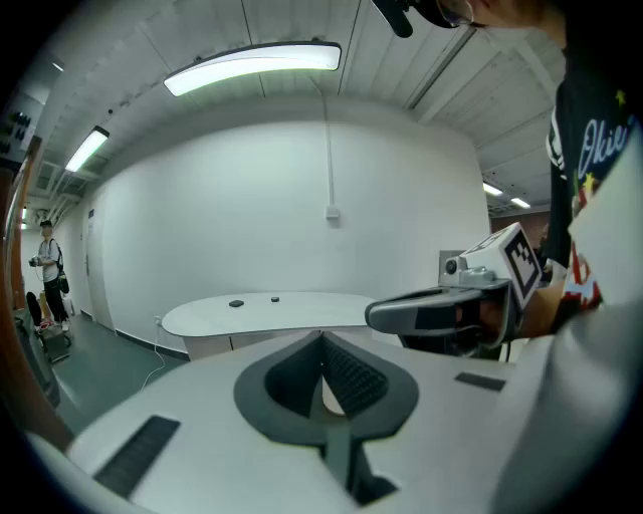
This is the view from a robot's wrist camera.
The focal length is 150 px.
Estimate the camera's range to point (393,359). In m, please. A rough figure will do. ~0.06 m
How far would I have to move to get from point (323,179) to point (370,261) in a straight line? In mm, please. ~729 mm
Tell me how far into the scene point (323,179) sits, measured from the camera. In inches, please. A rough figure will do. ~43 in
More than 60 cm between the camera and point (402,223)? yes
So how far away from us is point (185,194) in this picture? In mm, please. ~1002 mm
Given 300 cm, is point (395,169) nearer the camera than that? yes
